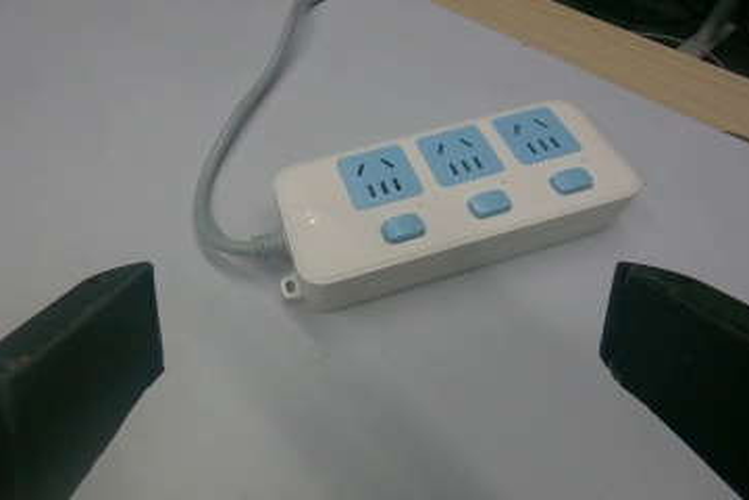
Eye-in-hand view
Question: In the real world, how long is the power strip?
Answer: 16.7 cm

